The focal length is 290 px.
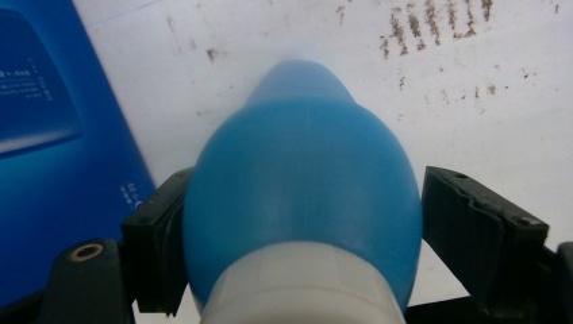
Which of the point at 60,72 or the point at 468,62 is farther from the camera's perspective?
the point at 468,62

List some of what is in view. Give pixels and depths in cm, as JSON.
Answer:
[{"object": "blue bottle", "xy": [303, 155], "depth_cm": 5.5}]

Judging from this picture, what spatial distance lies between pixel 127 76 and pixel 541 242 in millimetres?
235

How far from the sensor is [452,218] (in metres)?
0.084

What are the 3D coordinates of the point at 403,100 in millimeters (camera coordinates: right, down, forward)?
(83, -44, 208)

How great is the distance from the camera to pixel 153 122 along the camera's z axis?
21.8 centimetres

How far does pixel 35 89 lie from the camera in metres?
0.148

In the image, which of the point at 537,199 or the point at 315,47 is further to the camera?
the point at 537,199

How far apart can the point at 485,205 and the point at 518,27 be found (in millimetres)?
182

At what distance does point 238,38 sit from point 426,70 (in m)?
0.130

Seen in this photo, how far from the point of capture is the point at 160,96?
8.33 inches

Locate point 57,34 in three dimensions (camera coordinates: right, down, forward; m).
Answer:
(-0.135, -0.075, 0.171)

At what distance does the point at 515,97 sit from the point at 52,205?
292 mm

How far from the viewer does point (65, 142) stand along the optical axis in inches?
6.30

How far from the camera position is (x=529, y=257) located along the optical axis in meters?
0.065

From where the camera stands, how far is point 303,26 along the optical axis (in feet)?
0.634

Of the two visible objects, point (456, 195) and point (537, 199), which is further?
point (537, 199)

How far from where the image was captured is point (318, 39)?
0.642 feet
